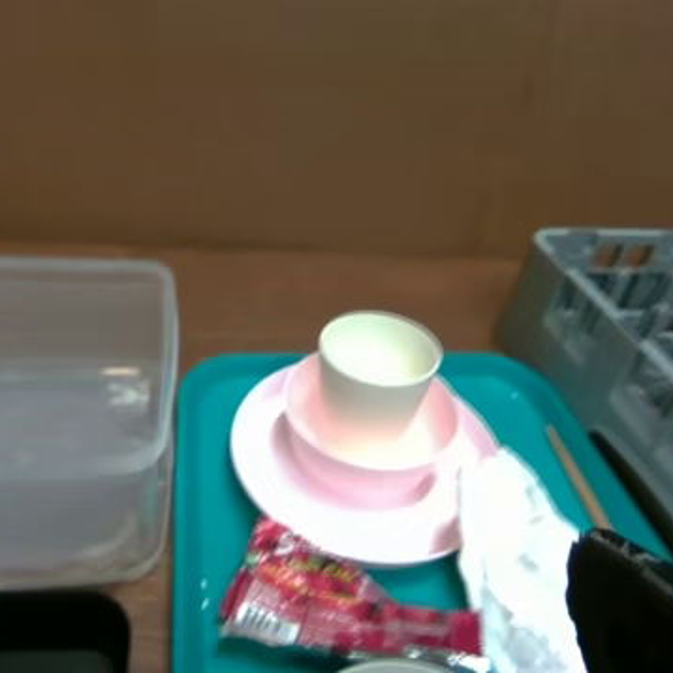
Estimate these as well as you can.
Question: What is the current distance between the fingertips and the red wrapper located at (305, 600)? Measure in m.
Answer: My estimate: 0.263 m.

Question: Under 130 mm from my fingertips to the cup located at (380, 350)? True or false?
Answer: False

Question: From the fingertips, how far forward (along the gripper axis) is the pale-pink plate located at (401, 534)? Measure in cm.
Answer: Estimated 21.8 cm.

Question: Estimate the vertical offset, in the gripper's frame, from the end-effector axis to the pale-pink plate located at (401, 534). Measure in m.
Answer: The gripper should go 0.207 m down.

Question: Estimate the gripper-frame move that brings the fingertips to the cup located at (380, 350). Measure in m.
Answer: Move 0.067 m right, 0.117 m down and 0.296 m forward.

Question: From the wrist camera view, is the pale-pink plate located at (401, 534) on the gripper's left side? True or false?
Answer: False

